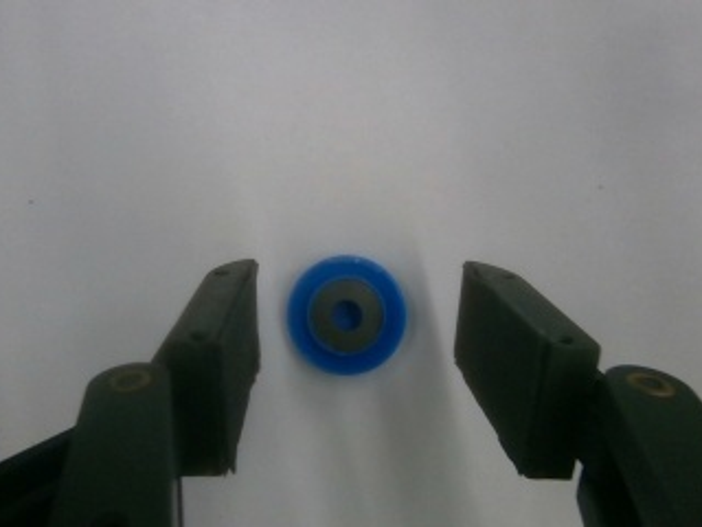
distance from the surface at (191,143) to the surface at (170,369) is roughly 0.077 meters
The camera is separated from the surface at (531,176) by 0.132 meters.
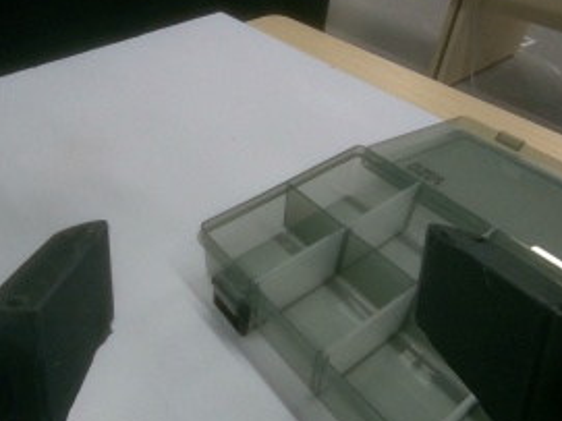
distance from the surface at (115,374) to the surface at (544,407) is roughly 0.200 meters
The camera is separated from the surface at (395,349) by 0.245 meters.
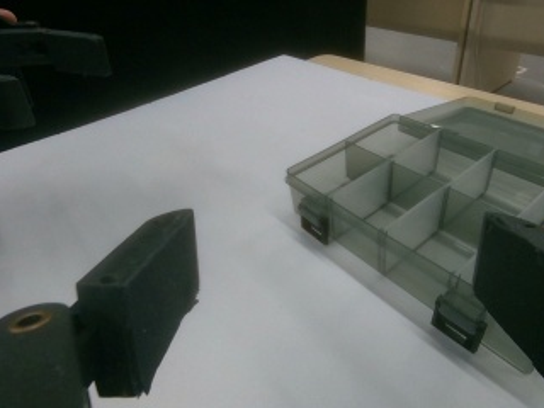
distance from the surface at (63,55) to the surface at (522,177) is roughly 0.333 meters
The camera is separated from the surface at (422,135) by 0.319 meters.
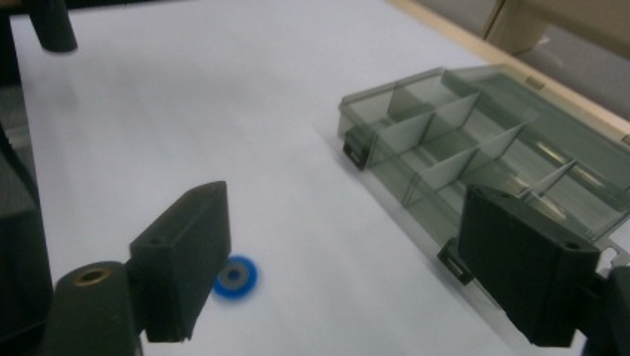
distance from the surface at (95,178) to the surface at (341,266) is roughly 0.199 meters
The camera is separated from the surface at (95,178) by 0.249 meters.
